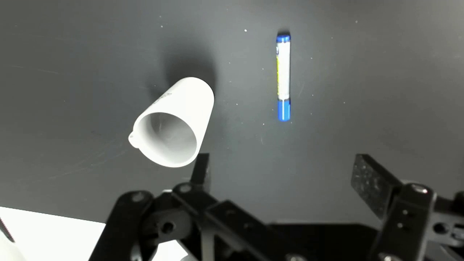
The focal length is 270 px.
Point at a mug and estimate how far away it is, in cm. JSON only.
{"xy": [196, 103], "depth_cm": 35.2}
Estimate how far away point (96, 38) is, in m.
0.41
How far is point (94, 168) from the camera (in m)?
0.56
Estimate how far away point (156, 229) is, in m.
0.11
